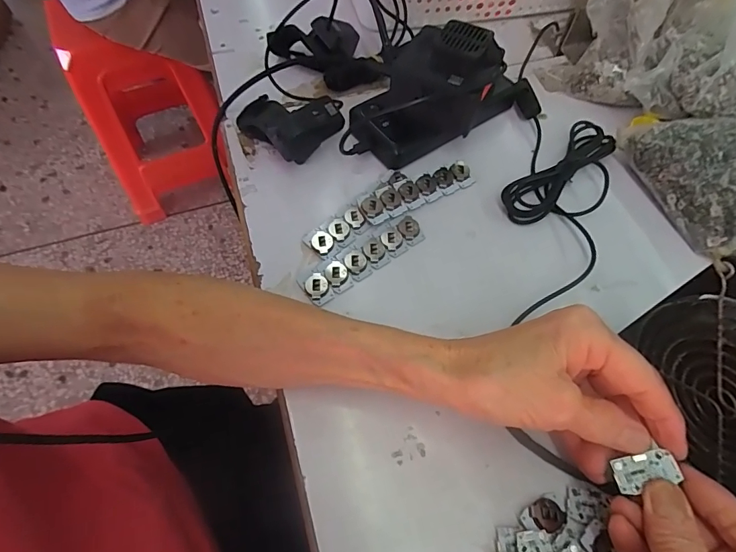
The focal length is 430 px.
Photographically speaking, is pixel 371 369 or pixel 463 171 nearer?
pixel 371 369

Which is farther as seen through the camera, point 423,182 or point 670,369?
point 423,182

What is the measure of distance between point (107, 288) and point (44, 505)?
195 millimetres

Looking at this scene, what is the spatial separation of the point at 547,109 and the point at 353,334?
1.092 feet

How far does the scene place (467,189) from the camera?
0.377 metres

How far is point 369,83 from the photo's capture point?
45.4 cm

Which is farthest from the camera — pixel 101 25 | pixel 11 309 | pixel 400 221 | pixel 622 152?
pixel 101 25

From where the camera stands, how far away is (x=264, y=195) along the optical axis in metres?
0.378

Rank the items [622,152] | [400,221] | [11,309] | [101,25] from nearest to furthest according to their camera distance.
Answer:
[11,309] < [400,221] < [622,152] < [101,25]

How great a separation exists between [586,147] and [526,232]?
121 millimetres

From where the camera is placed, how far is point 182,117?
1.617 meters

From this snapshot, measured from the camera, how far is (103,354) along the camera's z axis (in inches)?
10.83

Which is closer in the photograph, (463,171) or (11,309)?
(11,309)

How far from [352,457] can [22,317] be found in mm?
199

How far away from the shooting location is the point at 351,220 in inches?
13.93

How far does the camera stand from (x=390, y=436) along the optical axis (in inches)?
10.82

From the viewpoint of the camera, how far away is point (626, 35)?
401 mm

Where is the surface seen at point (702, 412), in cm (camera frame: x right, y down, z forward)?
(18.6, 7.6, 24.3)

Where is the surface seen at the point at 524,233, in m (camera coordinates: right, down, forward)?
(0.128, -0.035, 0.357)

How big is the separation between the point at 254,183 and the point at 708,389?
35.0 centimetres

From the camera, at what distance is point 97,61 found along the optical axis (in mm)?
999

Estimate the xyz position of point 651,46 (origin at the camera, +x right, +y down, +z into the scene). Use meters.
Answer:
(0.261, -0.211, 0.404)

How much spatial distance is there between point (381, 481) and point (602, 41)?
0.445m
